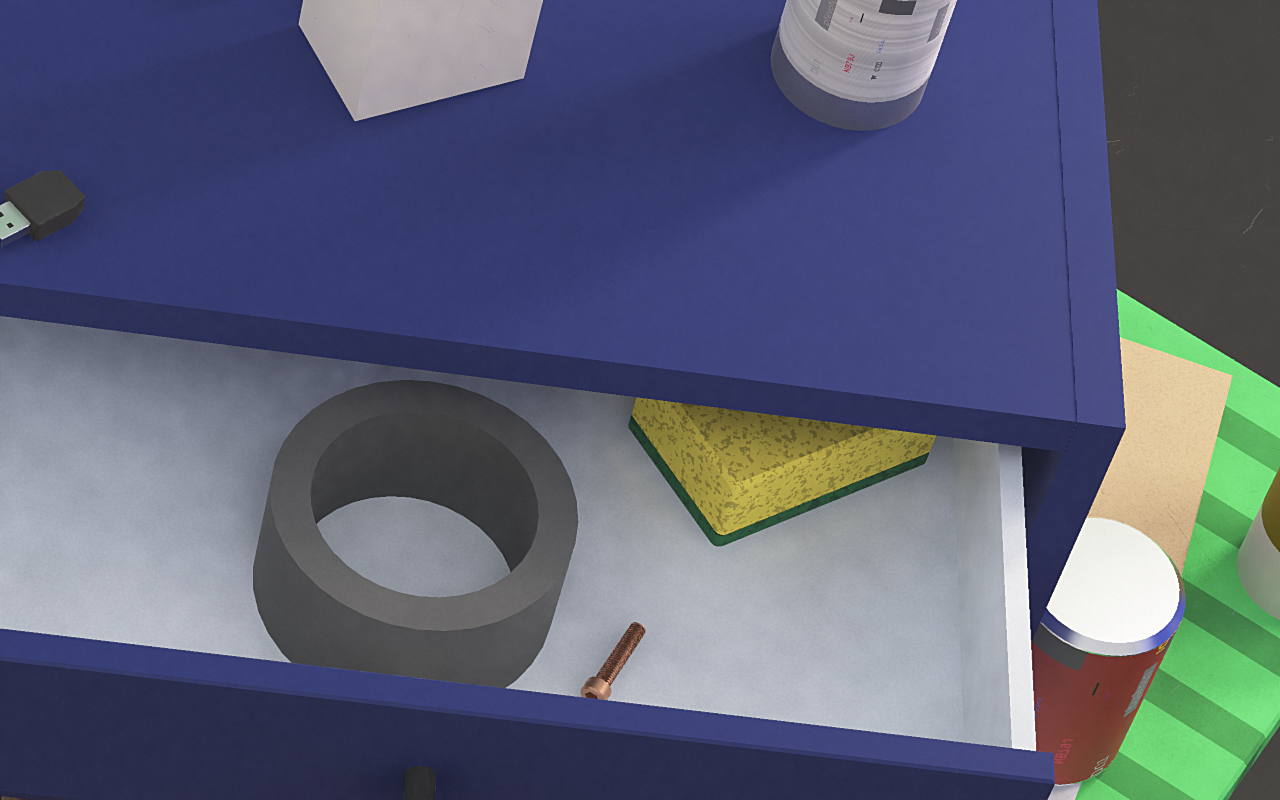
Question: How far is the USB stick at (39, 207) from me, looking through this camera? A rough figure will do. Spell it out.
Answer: Five feet.

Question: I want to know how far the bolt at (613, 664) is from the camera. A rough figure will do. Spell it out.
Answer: Five feet.

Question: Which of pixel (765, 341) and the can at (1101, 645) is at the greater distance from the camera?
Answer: The can at (1101, 645).

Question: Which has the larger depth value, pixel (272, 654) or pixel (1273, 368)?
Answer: Pixel (1273, 368).

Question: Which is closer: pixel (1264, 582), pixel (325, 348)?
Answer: Pixel (325, 348).

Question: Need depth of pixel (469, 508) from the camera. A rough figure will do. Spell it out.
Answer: Five feet.

